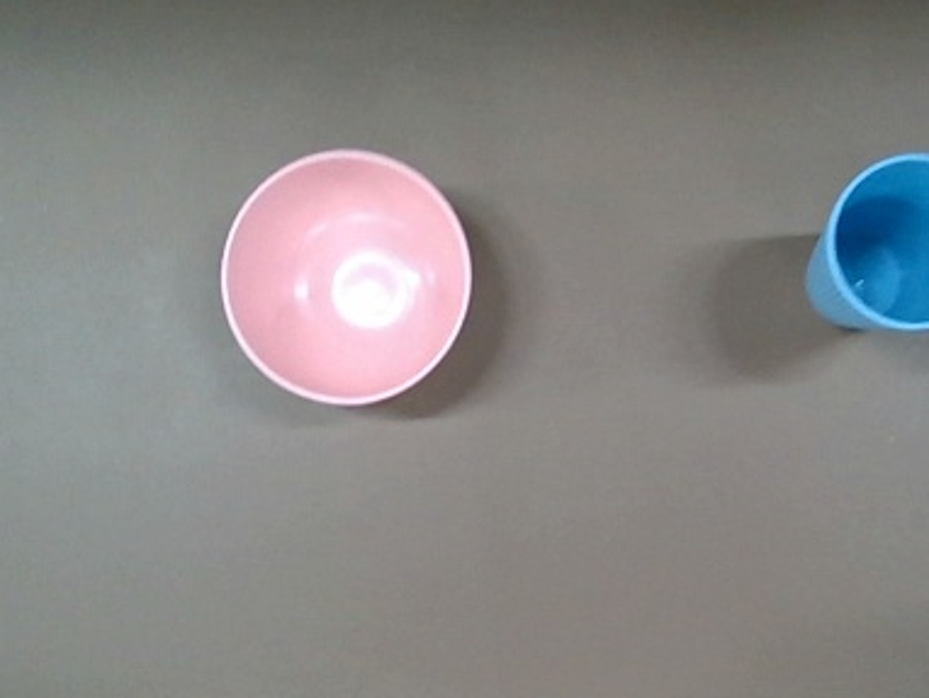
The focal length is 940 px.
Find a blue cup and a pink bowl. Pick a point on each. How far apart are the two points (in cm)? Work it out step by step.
Blue cup: at (908, 256), depth ≈ 52.9 cm
Pink bowl: at (346, 251), depth ≈ 54.5 cm
Offset in the image plane ≈ 32.0 cm
Depth offset = 54.5 − 52.9 = 1.6 cm
Straight-line distance = √(offset in the image plane² + depth offset²) = √(32.0² + 1.6²) = 32.0 cm
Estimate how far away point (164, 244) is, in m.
0.561
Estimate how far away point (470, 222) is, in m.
0.555
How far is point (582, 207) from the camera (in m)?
0.552
